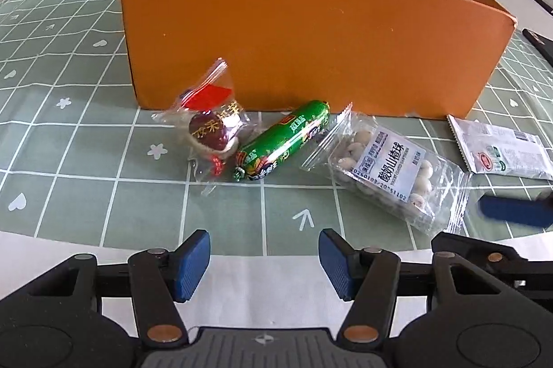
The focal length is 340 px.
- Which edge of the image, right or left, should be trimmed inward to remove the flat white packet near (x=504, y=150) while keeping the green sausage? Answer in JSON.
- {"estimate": "right"}
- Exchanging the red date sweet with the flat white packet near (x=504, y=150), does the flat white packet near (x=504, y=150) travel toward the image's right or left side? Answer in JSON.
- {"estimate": "left"}
